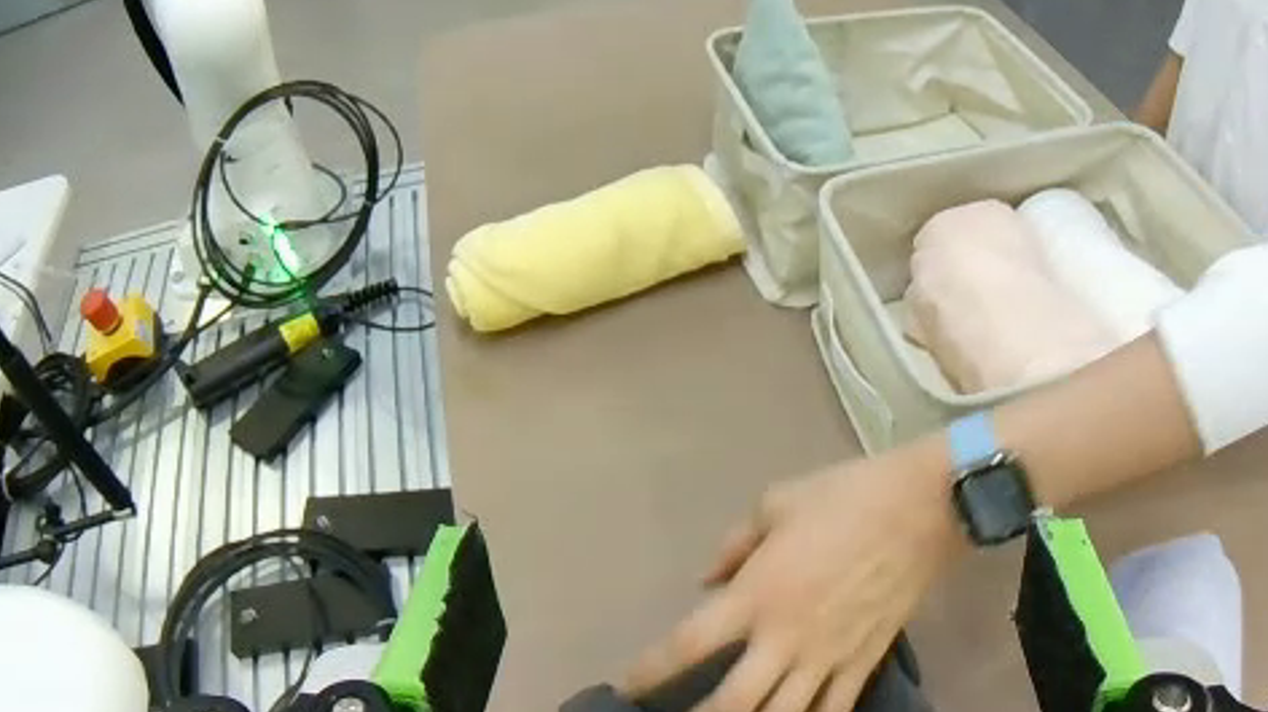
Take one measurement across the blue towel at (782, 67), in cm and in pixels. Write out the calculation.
Physical span: about 7.0 cm
Edge pixels: (741, 86), (817, 52)
Span in the image = sqrt((817 - 741)^2 + (86 - 52)^2) = 83 px
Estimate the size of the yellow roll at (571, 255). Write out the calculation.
Physical span: about 22.9 cm
Edge pixels: (450, 297), (727, 202)
Span in the image = sqrt((727 - 450)^2 + (297 - 202)^2) = 293 px
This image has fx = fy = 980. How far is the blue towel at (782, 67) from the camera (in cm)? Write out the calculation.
Depth = focal length * physical span / span in the image = 980 * 7.0 / 83 = 82.7 cm
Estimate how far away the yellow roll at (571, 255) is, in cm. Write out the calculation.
Depth = focal length * physical span / span in the image = 980 * 22.9 / 293 = 76.6 cm
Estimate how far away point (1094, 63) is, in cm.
275.5
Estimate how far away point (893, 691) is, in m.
0.469
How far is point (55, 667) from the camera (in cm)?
29.2
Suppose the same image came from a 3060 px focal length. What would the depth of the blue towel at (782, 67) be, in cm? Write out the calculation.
Depth = focal length * physical span / span in the image = 3060 * 7.0 / 83 = 258.1 cm
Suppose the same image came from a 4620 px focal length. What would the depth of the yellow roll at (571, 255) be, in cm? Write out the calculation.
Depth = focal length * physical span / span in the image = 4620 * 22.9 / 293 = 361.1 cm
